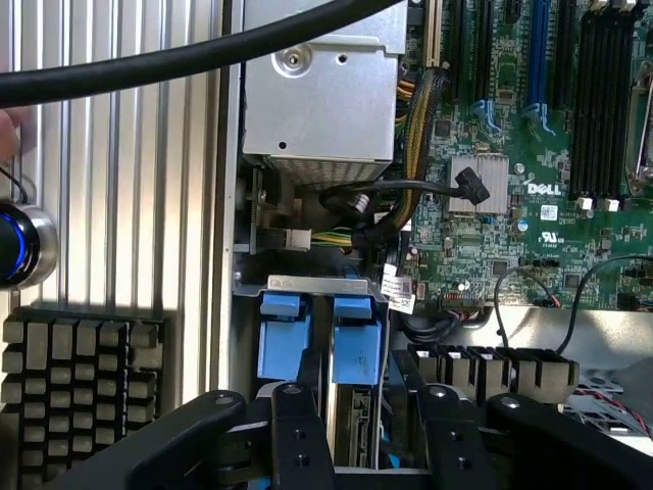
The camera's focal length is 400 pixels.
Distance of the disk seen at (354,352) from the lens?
0.181 meters from the camera.
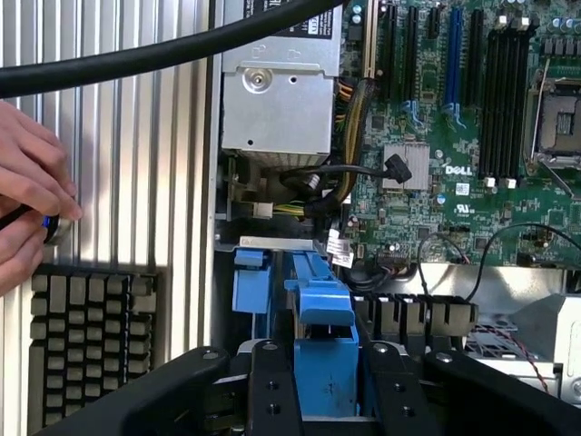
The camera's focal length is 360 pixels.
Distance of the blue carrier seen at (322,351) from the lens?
0.113 meters from the camera.
